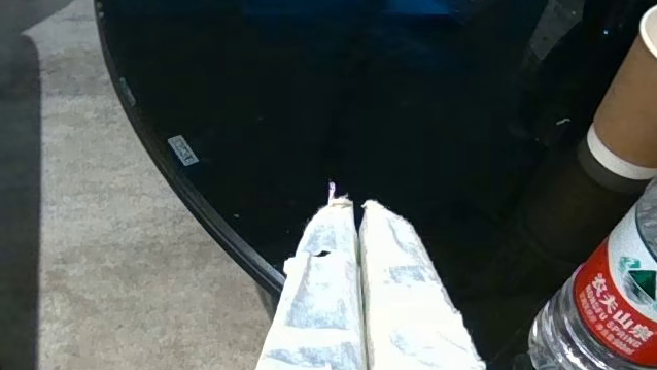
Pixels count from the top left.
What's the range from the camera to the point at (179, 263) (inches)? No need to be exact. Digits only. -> 35
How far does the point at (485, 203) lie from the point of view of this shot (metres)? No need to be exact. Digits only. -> 0.45
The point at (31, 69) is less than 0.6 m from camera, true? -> No
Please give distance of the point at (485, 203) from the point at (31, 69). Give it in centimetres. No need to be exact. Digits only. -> 87
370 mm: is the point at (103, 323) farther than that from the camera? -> Yes
